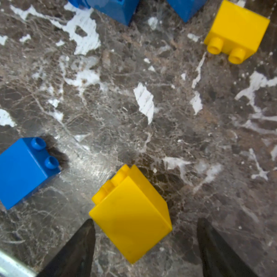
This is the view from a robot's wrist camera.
<question>7in — is the yellow brick at (131,216) closer than that to the camera? Yes or no?</question>
<answer>yes</answer>
<question>Am I right that the spot at (93,232) is closer to the camera than the spot at (64,129), or not? Yes or no?</question>
<answer>yes</answer>
<question>Let me know the depth of the spot at (39,202). Use inches.</question>
<answer>5in</answer>
<question>distance camera the spot at (163,95)
Use inches.</question>
<answer>5in</answer>
